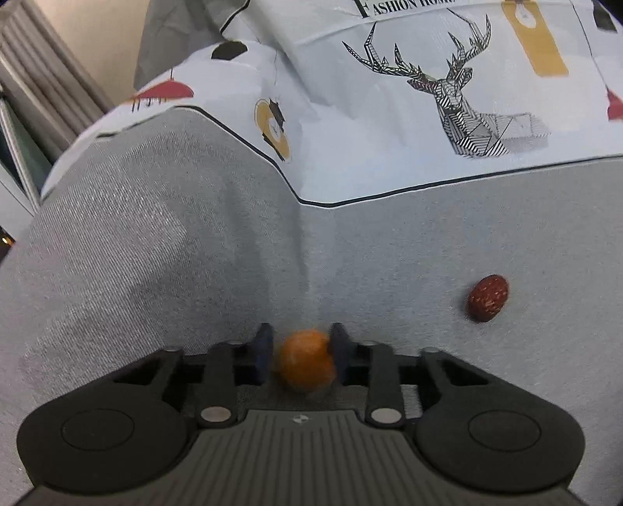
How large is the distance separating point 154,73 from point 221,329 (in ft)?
1.579

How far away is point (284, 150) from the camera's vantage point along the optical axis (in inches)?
10.00

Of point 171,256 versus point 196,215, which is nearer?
point 171,256

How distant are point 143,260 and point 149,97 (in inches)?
7.27

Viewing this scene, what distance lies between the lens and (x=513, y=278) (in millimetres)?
156

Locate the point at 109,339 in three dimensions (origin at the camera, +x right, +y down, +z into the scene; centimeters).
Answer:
(-7.8, 3.2, 9.5)

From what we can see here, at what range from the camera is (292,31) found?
263 millimetres

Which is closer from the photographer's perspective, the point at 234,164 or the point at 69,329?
the point at 69,329

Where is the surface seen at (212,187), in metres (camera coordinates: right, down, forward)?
(-0.056, -0.045, 0.170)

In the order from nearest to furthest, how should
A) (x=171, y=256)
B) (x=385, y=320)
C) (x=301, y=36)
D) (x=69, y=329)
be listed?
(x=69, y=329)
(x=171, y=256)
(x=385, y=320)
(x=301, y=36)

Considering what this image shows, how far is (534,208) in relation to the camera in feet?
0.571

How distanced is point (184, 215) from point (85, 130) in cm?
63.5

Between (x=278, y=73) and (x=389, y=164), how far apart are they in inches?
6.55

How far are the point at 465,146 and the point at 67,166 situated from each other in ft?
1.185

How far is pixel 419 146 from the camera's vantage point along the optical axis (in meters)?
0.261

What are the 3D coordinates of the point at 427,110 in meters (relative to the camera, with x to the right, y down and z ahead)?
(0.136, -0.163, 0.263)

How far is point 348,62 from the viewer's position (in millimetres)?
277

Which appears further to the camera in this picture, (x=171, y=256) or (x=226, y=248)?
(x=226, y=248)

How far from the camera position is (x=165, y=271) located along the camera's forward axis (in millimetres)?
126

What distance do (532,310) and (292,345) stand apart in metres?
0.155

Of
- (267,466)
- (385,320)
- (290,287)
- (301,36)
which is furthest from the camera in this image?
(301,36)

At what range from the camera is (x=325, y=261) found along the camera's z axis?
0.231 metres

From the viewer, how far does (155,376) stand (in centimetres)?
7.3
